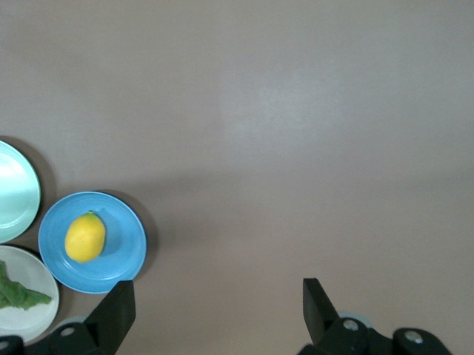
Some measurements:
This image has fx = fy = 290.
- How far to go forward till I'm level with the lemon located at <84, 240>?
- 318 mm or so.
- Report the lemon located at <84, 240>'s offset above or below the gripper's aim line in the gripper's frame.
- Move 84 mm down.
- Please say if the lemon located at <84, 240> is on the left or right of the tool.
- Left, no doubt.
